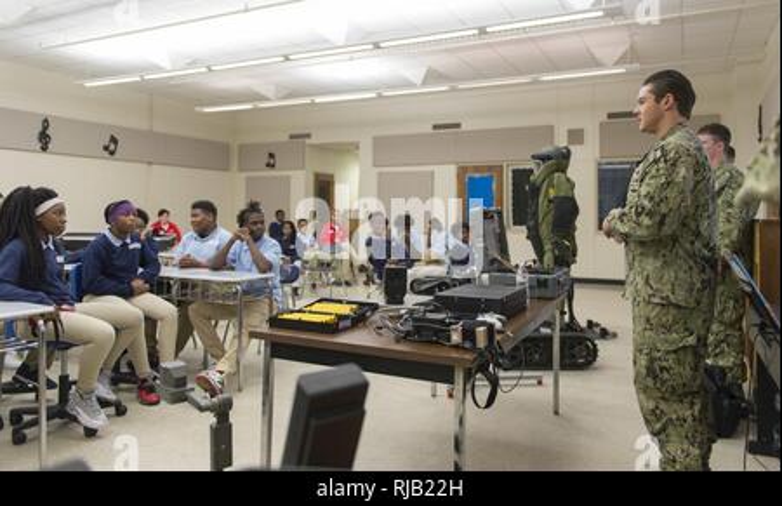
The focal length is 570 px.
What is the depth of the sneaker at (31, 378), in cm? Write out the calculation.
Edges: (15, 370), (56, 384)
Physical size across the line of sight ≈ 26.2 cm
Size in pixels = sqrt((56 - 15)^2 + (384 - 370)^2) = 43 px
Distance from the camera = focal length * physical size / size in pixels = 570 * 26.2 / 43 = 347.3 cm
